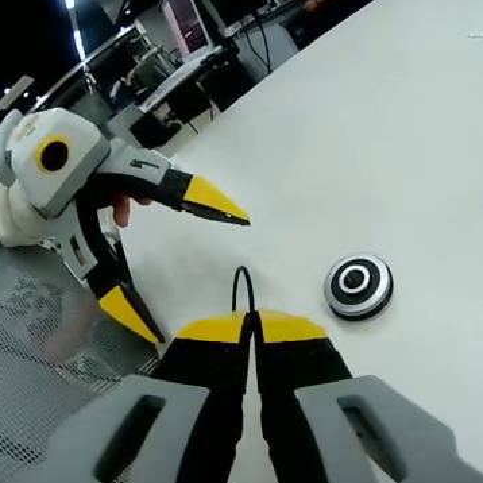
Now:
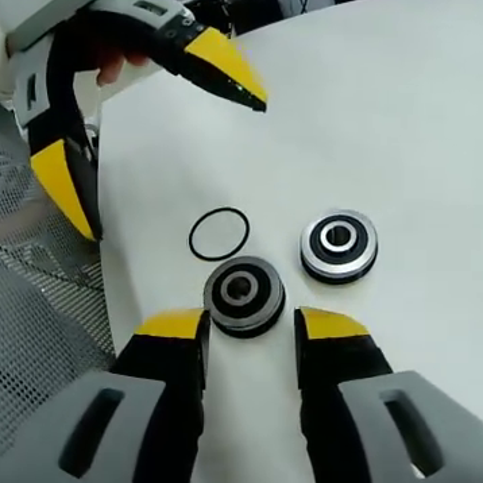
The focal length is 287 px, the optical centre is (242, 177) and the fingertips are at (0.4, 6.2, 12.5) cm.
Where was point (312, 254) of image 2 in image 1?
[336, 300]
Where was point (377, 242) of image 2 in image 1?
[390, 274]
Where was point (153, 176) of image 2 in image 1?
[179, 268]
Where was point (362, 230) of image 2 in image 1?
[373, 267]
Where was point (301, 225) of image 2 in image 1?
[321, 278]
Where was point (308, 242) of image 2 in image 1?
[330, 290]
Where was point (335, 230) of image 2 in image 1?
[350, 274]
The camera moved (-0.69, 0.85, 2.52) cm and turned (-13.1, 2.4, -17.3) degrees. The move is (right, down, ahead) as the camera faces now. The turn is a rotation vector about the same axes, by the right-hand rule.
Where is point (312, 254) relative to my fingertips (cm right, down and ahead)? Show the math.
In image 1: (336, 300)
Lens distortion: significant, but it mostly cancels in the depth
Corrected for the turn = (336, 300) rotated by (13.1, -2.4, 17.3) degrees = (289, 246)
Shift in x = 289 − 312 = -23 px
Pixels from centre = 289 − 242 = 47 px
Depth = (focal length × move right − pixels from centre × move ahead) / shift = (287 × (-0.69) − 47 × 2.52) / (-23) = (-198.03 − 118.44) / (-23) = -316.47 / (-23) = 13.8 cm
Right of the camera ≈ 3.5 cm
Down from the camera ≈ 3.9 cm
Offset = (right, down, depth) − fingertips = (3.5, 3.9, 13.8) − (0.4, 6.2, 12.5) = (3.1, -2.3, 1.3) cm
Between the fingers? no
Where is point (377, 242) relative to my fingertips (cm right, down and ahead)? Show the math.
In image 1: (390, 274)
Lens distortion: significant, but it mostly cancels in the depth
Corrected for the turn = (390, 274) rotated by (13.1, -2.4, 17.3) degrees = (344, 239)
Shift in x = 344 − 377 = -33 px
Pixels from centre = 344 − 242 = 102 px
Depth = (focal length × move right − pixels from centre × move ahead) / shift = (287 × (-0.69) − 102 × 2.52) / (-33) = (-198.03 − 257.04) / (-33) = -455.07 / (-33) = 13.8 cm
Right of the camera ≈ 7.2 cm
Down from the camera ≈ 3.5 cm
Offset = (right, down, depth) − fingertips = (7.2, 3.5, 13.8) − (0.4, 6.2, 12.5) = (6.8, -2.7, 1.3) cm
Between the fingers? no
